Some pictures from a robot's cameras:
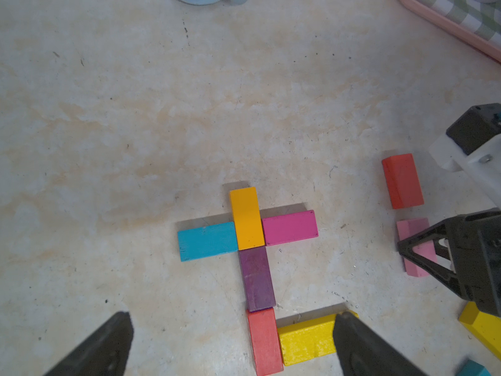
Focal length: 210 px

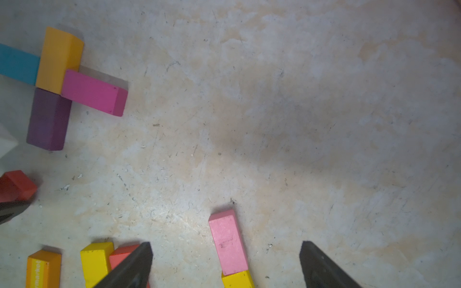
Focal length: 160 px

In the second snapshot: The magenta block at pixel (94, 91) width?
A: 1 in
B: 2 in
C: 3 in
A
